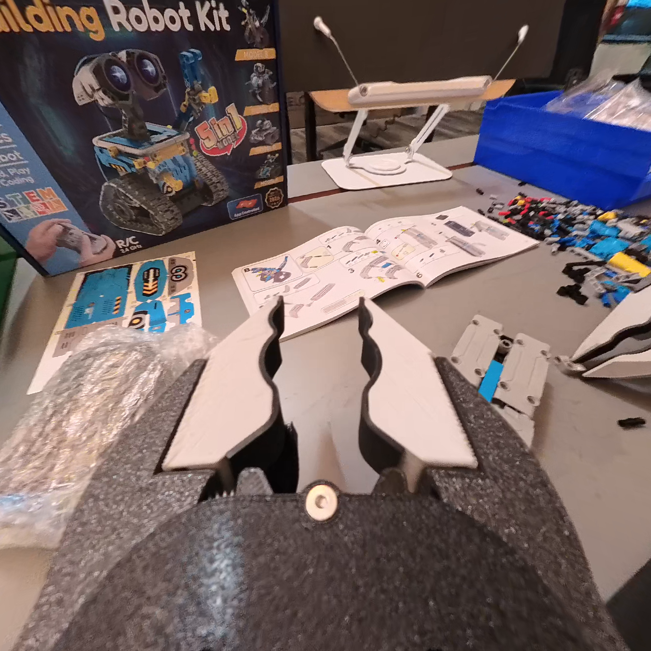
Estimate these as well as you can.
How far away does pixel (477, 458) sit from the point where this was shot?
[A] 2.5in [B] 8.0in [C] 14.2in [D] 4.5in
A
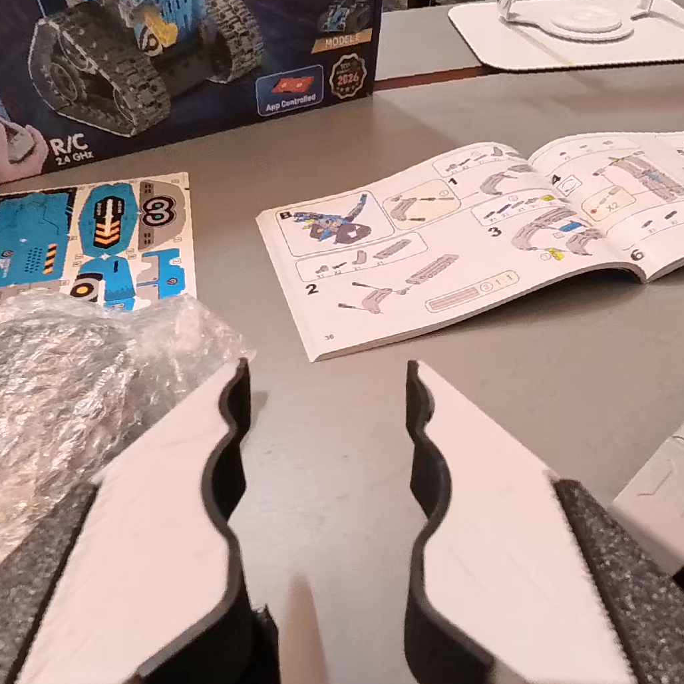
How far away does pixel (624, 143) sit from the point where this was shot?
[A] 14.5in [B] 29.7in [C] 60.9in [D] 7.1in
A
